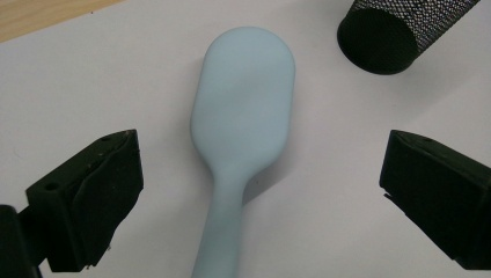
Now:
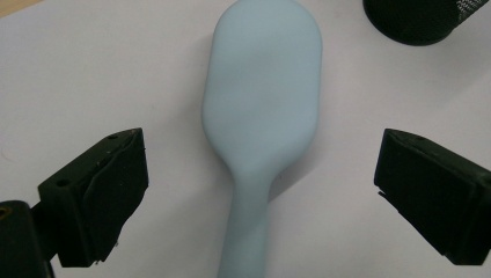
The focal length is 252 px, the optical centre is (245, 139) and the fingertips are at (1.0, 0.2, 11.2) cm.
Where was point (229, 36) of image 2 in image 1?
[217, 59]
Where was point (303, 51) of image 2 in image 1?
[278, 75]
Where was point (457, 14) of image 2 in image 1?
[417, 47]
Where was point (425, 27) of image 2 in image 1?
[388, 57]
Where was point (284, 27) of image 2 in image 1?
[263, 54]
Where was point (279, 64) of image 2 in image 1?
[258, 84]
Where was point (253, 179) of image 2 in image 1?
[230, 179]
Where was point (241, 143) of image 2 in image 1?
[222, 148]
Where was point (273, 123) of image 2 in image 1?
[250, 132]
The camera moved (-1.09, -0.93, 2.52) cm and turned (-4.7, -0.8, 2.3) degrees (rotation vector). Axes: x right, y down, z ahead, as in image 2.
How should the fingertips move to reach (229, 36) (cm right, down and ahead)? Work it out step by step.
In image 1: (217, 59)
Lens distortion: small
With the camera's turn undone = (217, 59) rotated by (4.7, 0.8, -2.3) degrees = (216, 37)
Parallax in x = 216 - 229 = -13 px
Pixels from centre = 216 - 245 = -29 px
Depth = (focal length · move right - pixels from centre · move ahead) / parallax = (252 · (-1.09) - (-29) · 2.52) / (-13) = (-274.68 - (-73.08)) / (-13) = -201.6 / (-13) = 15.5 cm
Right of the camera = (x - centre x) · depth / focal length = (229 - 245) · 15.5 / 252 = -1.0 cm
Down from the camera = (y - centre y) · depth / focal length = (36 - 139) · 15.5 / 252 = -6.3 cm
From the fingertips = (right, down, depth) - fingertips = (-1.0, -6.3, 15.5) - (1.0, 0.2, 11.2) = (-2.0, -6.5, 4.3) cm
If I closed now, would that point be between the fingertips? no
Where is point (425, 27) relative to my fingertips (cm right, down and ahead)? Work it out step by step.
In image 1: (388, 57)
Lens distortion: small
With the camera's turn undone = (388, 57) rotated by (4.7, 0.8, -2.3) degrees = (393, 27)
Parallax in x = 393 - 425 = -32 px
Pixels from centre = 393 - 245 = 148 px
Depth = (focal length · move right - pixels from centre · move ahead) / parallax = (252 · (-1.09) - 148 · 2.52) / (-32) = (-274.68 - 372.96) / (-32) = -647.64 / (-32) = 20.2 cm
Right of the camera ≈ 14.6 cm
Down from the camera ≈ -9.1 cm
From the fingertips = (right, down, depth) - fingertips = (14.6, -9.1, 20.2) - (1.0, 0.2, 11.2) = (13.6, -9.3, 9.0) cm
If I closed now, would that point be between the fingertips? no
